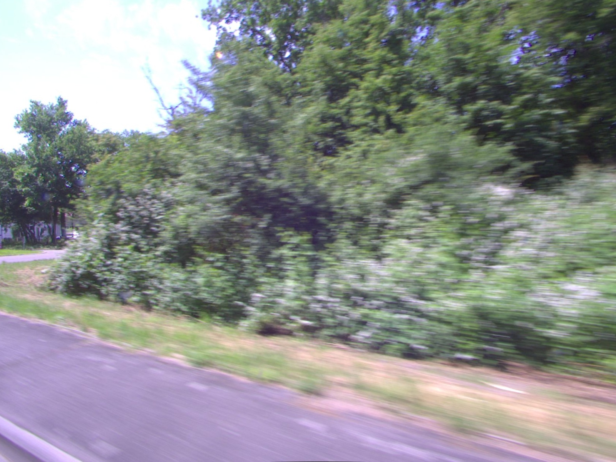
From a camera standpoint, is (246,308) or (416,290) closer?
(416,290)

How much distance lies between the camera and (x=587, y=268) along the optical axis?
258 inches

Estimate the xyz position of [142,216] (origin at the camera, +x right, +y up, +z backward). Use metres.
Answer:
(-4.86, 0.42, -11.22)

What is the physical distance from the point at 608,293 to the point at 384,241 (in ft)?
14.1

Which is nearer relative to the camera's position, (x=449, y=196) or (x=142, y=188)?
(x=449, y=196)

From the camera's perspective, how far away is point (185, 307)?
8.97m

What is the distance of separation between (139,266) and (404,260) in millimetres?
7528

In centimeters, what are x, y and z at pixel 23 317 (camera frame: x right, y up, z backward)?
(-484, -141, -651)

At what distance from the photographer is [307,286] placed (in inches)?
288

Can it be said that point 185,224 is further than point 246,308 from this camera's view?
Yes

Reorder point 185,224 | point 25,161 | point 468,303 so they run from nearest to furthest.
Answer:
1. point 468,303
2. point 185,224
3. point 25,161

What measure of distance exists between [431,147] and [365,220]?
233cm

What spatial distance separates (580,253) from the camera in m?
6.79

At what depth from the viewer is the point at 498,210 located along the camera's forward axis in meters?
7.73

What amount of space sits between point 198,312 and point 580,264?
7739 mm

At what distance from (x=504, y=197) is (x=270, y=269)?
5.51 m

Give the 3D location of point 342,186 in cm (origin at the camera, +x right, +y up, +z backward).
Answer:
(85, 104, -936)

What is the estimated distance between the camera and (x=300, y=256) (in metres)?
8.37

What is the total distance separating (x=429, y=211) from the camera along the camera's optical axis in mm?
8212

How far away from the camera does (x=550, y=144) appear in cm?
1195

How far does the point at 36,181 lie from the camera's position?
39720mm

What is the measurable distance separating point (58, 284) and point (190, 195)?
17.3 ft

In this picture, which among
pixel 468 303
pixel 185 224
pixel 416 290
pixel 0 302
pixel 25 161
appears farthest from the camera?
pixel 25 161
